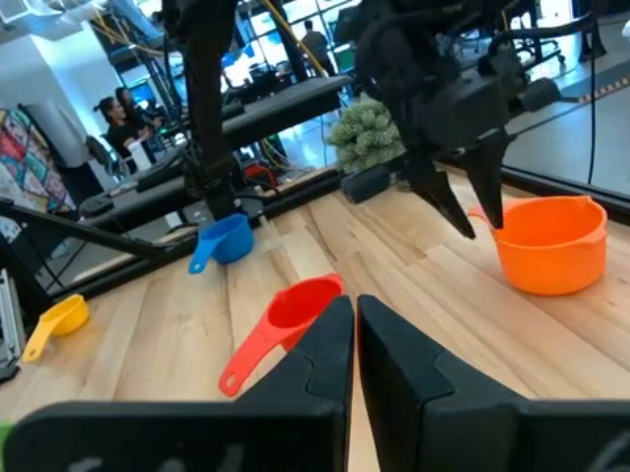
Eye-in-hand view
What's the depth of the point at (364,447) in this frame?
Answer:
About 28.6 cm
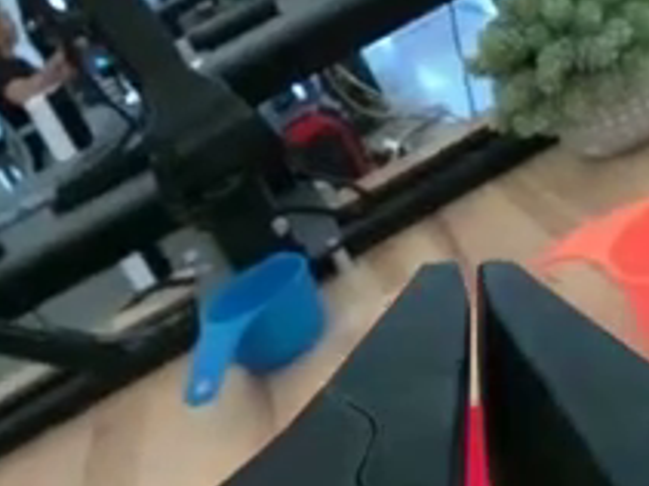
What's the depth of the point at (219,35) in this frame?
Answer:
About 118.5 cm
